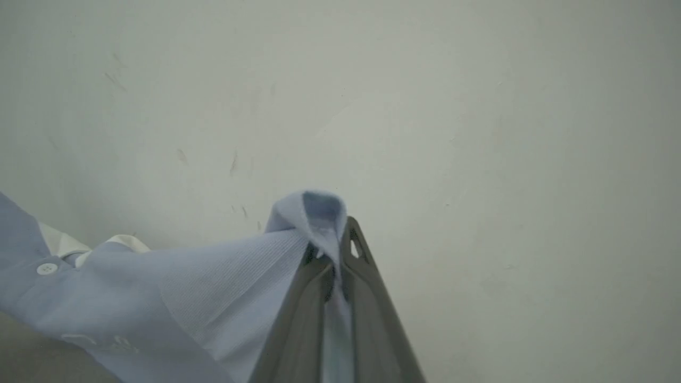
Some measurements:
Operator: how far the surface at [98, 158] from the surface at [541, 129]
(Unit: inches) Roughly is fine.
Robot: 18in.
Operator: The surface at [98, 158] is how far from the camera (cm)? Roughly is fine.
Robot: 30cm.
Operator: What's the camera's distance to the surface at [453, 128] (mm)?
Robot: 230mm.
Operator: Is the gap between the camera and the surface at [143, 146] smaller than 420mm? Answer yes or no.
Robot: Yes.
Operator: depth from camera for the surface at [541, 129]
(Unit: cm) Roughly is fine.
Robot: 22cm.
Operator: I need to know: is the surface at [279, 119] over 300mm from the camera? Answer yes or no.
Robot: No.
